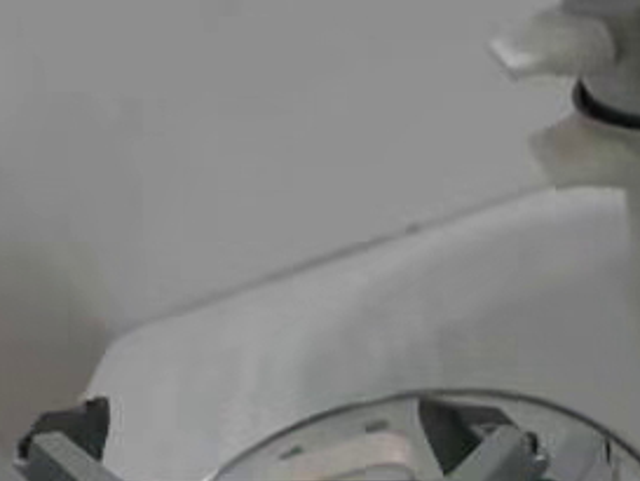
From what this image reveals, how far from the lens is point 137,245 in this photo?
2.441 feet

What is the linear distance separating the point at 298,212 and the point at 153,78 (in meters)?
0.185

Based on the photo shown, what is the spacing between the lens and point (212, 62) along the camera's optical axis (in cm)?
68.9

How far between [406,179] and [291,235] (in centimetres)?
12.0

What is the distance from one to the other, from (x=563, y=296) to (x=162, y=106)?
38.1 cm

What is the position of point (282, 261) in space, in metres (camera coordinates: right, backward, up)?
(-0.039, -0.755, -0.020)

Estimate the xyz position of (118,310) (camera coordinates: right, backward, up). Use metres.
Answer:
(-0.206, -0.766, -0.071)

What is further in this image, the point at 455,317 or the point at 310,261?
the point at 310,261

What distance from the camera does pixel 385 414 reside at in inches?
19.00

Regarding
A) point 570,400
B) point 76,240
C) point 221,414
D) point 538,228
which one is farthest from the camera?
point 76,240

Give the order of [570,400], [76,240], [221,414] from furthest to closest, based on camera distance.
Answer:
[76,240]
[221,414]
[570,400]

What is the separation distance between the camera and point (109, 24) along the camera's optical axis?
67.3 cm

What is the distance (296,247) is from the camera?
75.1cm

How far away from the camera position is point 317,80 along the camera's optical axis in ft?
2.294

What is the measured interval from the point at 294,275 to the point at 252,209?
2.95 inches

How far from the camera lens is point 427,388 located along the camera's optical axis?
19.66 inches

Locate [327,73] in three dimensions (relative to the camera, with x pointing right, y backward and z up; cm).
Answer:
(0.4, -69.7, 14.9)

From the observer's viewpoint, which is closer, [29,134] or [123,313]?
[29,134]

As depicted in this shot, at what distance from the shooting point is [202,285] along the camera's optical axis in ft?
2.494

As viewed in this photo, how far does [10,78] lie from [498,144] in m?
0.453

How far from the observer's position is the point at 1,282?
75.1 centimetres

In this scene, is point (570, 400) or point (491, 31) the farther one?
point (491, 31)

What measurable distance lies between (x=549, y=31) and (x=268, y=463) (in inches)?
11.38
